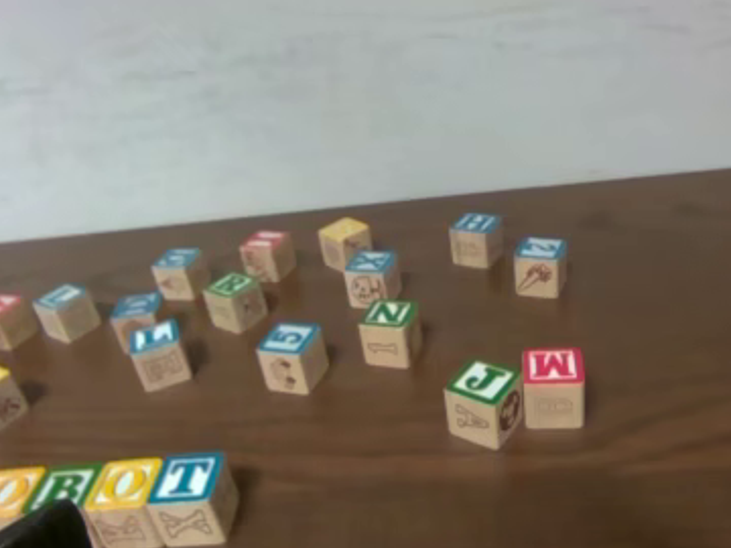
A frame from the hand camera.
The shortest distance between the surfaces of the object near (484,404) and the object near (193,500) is 11.0 cm.
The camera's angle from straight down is 61°.
